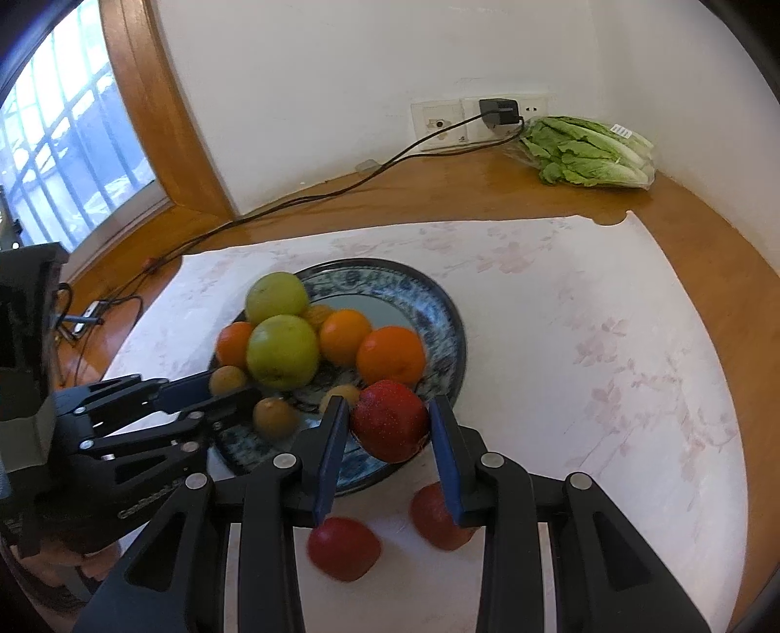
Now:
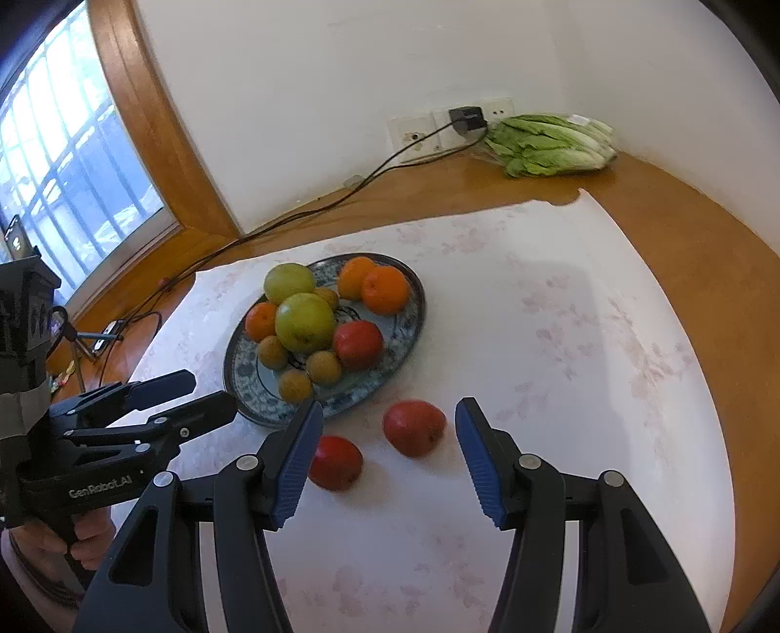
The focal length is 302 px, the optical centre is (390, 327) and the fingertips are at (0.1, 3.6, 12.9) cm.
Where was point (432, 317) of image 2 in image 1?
[470, 353]
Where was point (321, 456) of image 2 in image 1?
[326, 539]
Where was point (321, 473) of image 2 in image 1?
[326, 558]
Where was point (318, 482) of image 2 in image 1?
[323, 568]
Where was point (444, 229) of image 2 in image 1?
[478, 238]
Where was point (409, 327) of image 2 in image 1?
[444, 372]
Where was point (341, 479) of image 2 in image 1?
[352, 569]
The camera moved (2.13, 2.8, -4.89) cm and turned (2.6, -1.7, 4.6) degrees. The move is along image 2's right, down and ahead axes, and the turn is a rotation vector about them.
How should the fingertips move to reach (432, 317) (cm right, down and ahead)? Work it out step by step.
Match in image 1: (470, 353)
Lens distortion: small
Corrected for the turn = (470, 353) rotated by (-2.6, 1.7, -4.6) degrees = (482, 360)
Shift in x = 482 − 432 = 50 px
Pixels from centre = 482 − 390 = 92 px
Depth = (focal length × move right − pixels from centre × move ahead) / shift = (302 × 2.13 − 92 × (-4.89)) / 50 = (643.26 − (-449.88)) / 50 = 1093.14 / 50 = 21.9 cm
Right of the camera = (x − centre x) × depth / focal length = (432 − 390) × 21.9 / 302 = 3.0 cm
Down from the camera = (y − centre y) × depth / focal length = (317 − 327) × 21.9 / 302 = -0.7 cm
Offset = (right, down, depth) − fingertips = (3.0, -0.7, 21.9) − (0.1, 3.6, 12.9) = (2.9, -4.3, 9.0) cm
Is that point where the fingertips would close? no
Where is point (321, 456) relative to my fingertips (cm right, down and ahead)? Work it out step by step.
Match in image 1: (326, 539)
Lens distortion: too large to triangulate
Depth by eye ≈ 14.1 cm
Right of the camera ≈ -3.5 cm
Down from the camera ≈ 6.5 cm
Offset = (right, down, depth) − fingertips = (-3.5, 6.5, 14.1) − (0.1, 3.6, 12.9) = (-3.6, 2.9, 1.2) cm
Is that point where the fingertips would close? no
